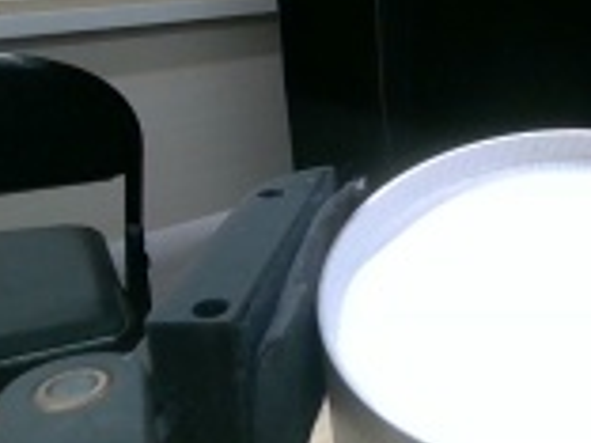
**Question:** how far away is pixel (562, 107) from the camera in this shot
(in feet)
**Answer:** approximately 4.3 feet

**Question:** Taking depth into account, what's the distance between pixel (350, 126) and the white paper cup at (577, 384)? (in feet)
**Answer:** approximately 4.9 feet

**Question:** how far is it pixel (570, 13) to pixel (562, 107)
(in feet)
**Answer:** approximately 0.5 feet

**Question:** Straight-line distance, pixel (418, 28) to pixel (267, 119)? (in feet)
**Answer:** approximately 1.4 feet

**Question:** Given pixel (350, 126) and the white paper cup at (577, 384), return the one closer to the camera.
**Answer:** the white paper cup at (577, 384)

